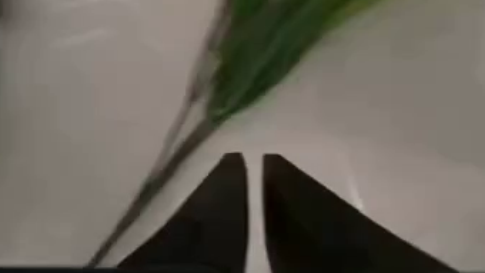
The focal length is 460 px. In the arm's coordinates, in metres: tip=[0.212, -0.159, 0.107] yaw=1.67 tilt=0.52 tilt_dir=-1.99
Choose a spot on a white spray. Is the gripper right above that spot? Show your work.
White spray: at (251, 47)
Going straight down, the gripper lands at: (351, 102)
Gap right in the image ≈ -0.050 m
Gap up in the image ≈ 0.026 m
Image right, in the arm's axes = (cos(yaw), sin(yaw)) = (cos(1.67), sin(1.67)) = (-0.099, 0.995)
Image up, in the arm's axes = (-sin(yaw), cos(yaw)) = (-0.995, -0.099)
Move = gap right × image right + gap up × image up = -0.050 × (-0.099, 0.995) + 0.026 × (-0.995, -0.099) = (-0.021, -0.052) m
Goal = tip + move = (0.212, -0.159) + (-0.021, -0.052) = (0.191, -0.211) m
Distance to move = √((-0.021)² + (-0.052)²) = 0.056 m
Lined up (within 0.02 m)? 0.056 ≥ 0.02, so no
